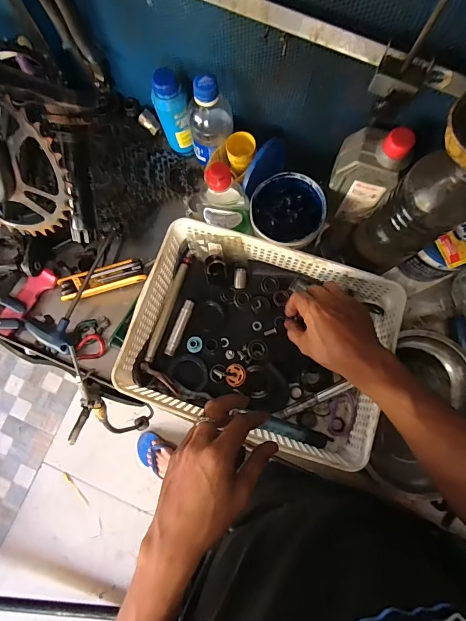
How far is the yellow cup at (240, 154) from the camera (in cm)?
51.1
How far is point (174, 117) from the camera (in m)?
0.51
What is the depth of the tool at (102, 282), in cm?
55.2
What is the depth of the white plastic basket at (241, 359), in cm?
50.4
